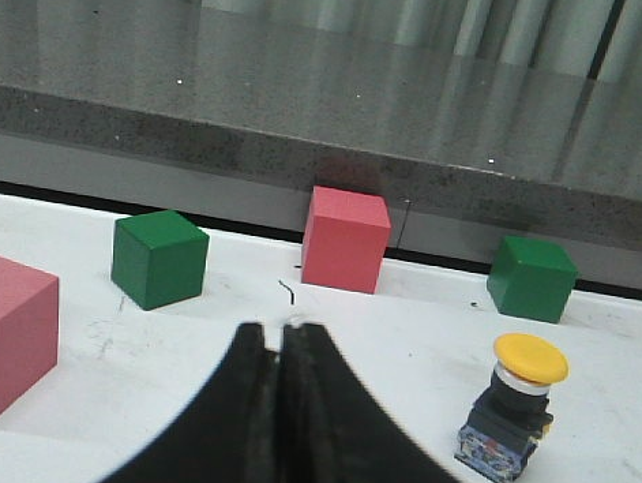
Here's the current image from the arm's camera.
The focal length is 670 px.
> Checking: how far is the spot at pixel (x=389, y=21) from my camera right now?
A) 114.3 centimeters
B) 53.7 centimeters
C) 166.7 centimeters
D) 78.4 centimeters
A
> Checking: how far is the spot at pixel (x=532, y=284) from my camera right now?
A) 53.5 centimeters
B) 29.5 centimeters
A
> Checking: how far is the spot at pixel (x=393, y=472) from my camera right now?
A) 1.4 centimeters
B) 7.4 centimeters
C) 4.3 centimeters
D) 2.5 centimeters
B
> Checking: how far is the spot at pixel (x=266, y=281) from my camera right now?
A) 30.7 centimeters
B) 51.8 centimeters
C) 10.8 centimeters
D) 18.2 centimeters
B
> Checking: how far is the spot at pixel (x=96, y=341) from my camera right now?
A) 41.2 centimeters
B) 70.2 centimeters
A
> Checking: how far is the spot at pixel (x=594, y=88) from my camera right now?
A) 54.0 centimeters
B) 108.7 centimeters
B
